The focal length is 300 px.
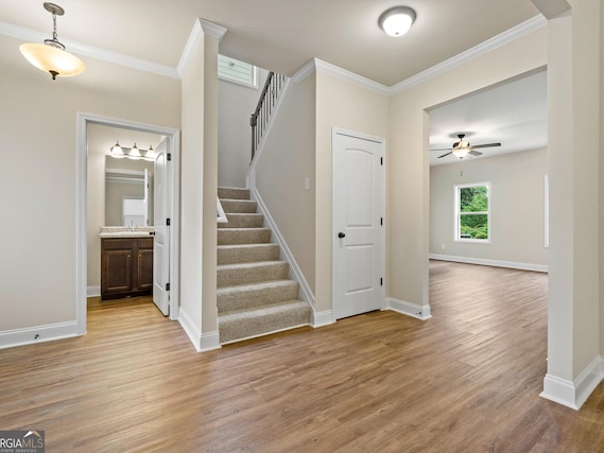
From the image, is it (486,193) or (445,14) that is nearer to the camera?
(445,14)

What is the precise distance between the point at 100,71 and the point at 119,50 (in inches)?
11.3

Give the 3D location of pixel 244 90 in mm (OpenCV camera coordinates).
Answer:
(-1096, -2636, 5807)

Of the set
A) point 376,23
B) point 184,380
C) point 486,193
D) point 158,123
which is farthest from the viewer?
point 486,193

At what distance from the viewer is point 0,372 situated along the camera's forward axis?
2.28 m

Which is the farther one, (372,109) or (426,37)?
(372,109)

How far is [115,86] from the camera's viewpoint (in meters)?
3.14

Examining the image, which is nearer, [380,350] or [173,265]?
[380,350]

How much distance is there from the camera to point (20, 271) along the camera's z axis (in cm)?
280

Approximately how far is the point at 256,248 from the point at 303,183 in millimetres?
1031

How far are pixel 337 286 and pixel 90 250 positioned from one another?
3843 mm

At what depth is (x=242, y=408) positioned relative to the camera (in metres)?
1.81

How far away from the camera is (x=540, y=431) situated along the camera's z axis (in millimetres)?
1538

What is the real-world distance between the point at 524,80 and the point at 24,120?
5366 millimetres

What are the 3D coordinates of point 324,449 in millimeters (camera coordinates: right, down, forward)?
(115, 1111, 1467)

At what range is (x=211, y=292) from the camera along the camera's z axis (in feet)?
8.78

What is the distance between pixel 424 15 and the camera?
2.41 meters

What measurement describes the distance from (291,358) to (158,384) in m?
0.98

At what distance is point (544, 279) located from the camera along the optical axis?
219 inches

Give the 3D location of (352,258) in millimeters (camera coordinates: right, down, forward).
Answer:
(613, 380, 3479)

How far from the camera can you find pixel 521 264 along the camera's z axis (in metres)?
6.81

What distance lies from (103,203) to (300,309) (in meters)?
3.69

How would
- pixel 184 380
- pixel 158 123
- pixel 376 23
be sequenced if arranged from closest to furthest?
pixel 184 380 → pixel 376 23 → pixel 158 123
